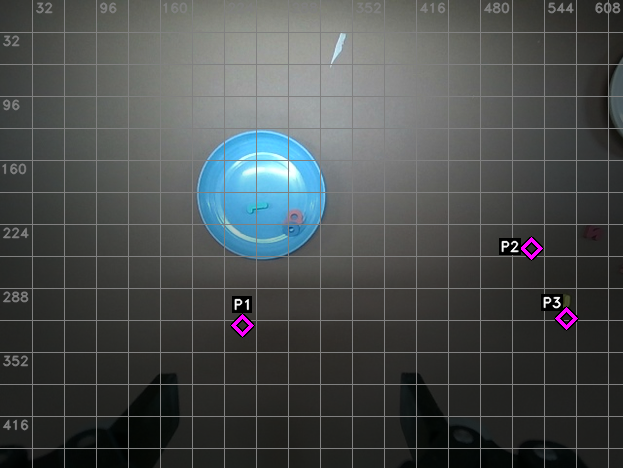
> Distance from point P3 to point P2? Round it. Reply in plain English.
Around 14 centimeters.
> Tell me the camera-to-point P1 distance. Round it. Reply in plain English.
About 63 centimeters.
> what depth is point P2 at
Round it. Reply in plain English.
Around 63 centimeters.
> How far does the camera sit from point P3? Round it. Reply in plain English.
I'd estimate 65 centimeters.
